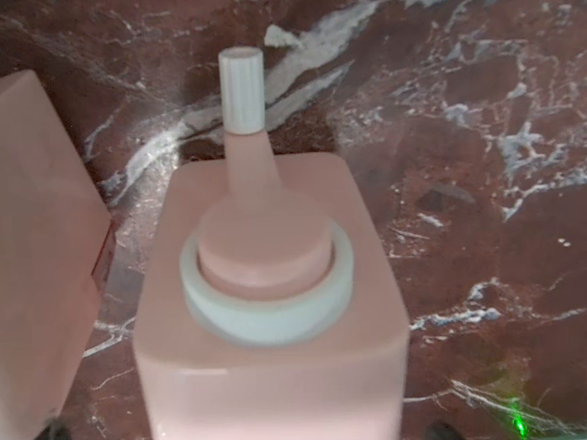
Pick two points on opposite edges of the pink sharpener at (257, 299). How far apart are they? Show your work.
Actual span: about 5.3 cm
Edge pixels: (141, 290), (406, 312)
Span in pixels = sqrt((406 - 141)^2 + (312 - 290)^2) = 266 px
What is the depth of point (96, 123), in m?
0.15
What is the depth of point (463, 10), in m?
0.13
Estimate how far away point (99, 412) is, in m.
0.21
